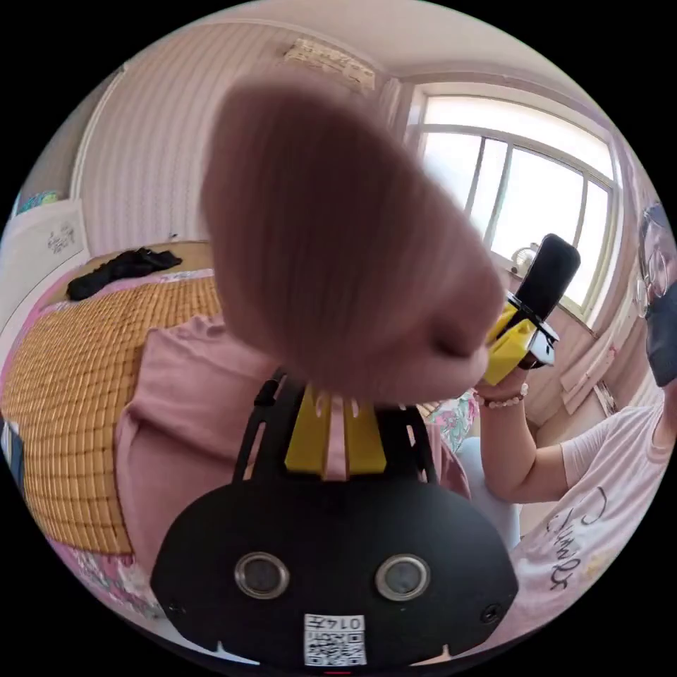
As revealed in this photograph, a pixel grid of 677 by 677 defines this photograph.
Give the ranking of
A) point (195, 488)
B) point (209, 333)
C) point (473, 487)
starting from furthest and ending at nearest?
1. point (209, 333)
2. point (473, 487)
3. point (195, 488)

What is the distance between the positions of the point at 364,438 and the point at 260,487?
4.1 centimetres

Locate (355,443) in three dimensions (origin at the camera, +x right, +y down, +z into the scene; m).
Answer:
(0.006, 0.037, 0.068)

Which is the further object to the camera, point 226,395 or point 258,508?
point 226,395

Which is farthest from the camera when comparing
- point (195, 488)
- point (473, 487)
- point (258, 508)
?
point (473, 487)

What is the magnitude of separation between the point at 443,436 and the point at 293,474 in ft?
1.294

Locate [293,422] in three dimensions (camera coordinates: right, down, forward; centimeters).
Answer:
(-1.9, 3.1, 7.5)

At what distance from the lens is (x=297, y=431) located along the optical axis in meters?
0.071

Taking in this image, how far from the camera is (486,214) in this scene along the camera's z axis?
1283mm

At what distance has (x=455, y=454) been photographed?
339mm

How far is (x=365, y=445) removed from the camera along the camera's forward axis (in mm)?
68

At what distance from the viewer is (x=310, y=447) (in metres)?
0.067

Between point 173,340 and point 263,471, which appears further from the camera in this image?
point 173,340

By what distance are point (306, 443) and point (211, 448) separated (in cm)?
23.4

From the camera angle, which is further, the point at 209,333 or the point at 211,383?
the point at 209,333

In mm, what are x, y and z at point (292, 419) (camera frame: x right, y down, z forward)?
(-20, 30, 76)

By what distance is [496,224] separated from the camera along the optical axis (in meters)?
1.241

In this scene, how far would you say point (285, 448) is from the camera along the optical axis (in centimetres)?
6.5

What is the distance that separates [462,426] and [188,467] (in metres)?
0.528

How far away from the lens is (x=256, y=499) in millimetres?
44

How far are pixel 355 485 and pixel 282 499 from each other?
0.022 metres

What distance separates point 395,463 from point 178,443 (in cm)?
29.8

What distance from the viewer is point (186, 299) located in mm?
532
